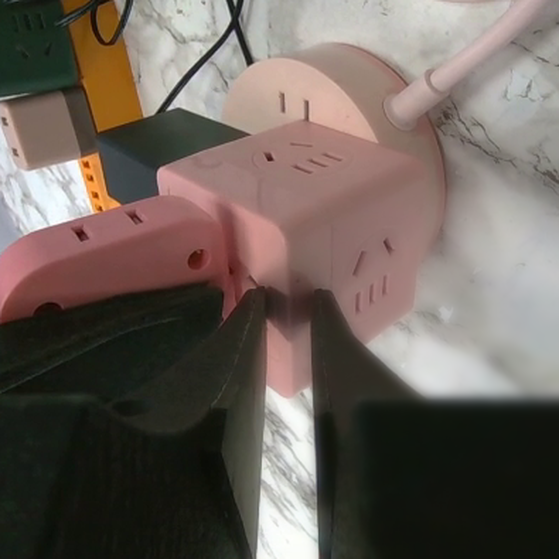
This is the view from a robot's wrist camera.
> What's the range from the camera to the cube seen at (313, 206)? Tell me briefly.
Close to 14.4 centimeters.
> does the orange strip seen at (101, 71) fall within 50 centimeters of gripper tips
yes
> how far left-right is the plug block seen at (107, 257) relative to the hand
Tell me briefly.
4.1 centimeters to the left, approximately.
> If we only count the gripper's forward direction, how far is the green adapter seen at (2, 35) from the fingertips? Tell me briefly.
Around 17.9 centimeters forward.
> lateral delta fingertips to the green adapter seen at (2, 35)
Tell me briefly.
Best guess: 15.6 centimeters to the left.
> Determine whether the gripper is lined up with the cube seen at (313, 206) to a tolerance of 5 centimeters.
yes
